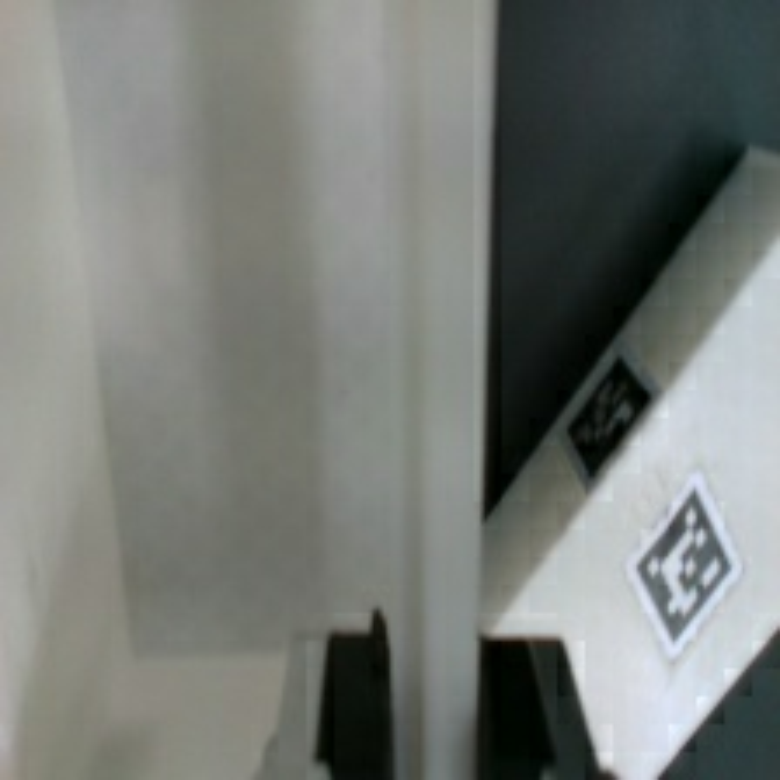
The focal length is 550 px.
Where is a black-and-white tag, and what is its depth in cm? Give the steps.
Position in the image: (687, 562)
Edge pixels: (649, 538), (722, 593)
Apparent span = sqrt((722 - 649)^2 + (593 - 538)^2) = 91 px
Physical span: about 2.5 cm
Depth = focal length * physical span / apparent span = 550 * 2.5 / 91 = 15.1 cm
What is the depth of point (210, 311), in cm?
13.6
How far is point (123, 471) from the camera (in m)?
0.142
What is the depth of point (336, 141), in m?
0.130
